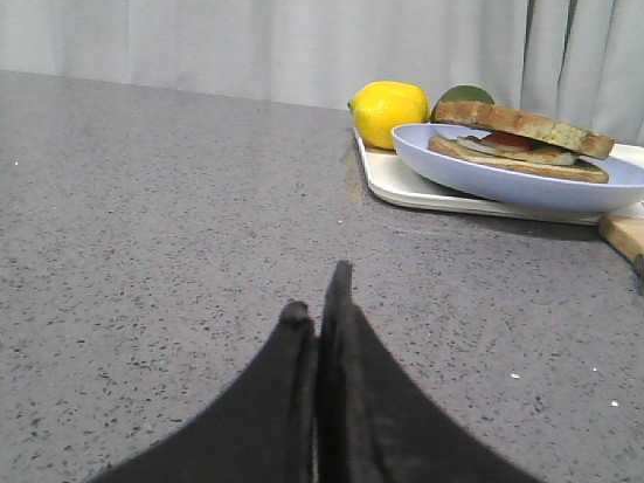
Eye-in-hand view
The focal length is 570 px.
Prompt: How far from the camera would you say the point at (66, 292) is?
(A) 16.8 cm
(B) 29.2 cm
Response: B

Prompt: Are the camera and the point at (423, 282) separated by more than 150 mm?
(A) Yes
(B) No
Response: A

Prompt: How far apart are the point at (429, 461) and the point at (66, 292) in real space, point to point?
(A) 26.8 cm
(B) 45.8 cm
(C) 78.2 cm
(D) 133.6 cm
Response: A

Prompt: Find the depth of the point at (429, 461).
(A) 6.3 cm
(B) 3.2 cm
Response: A

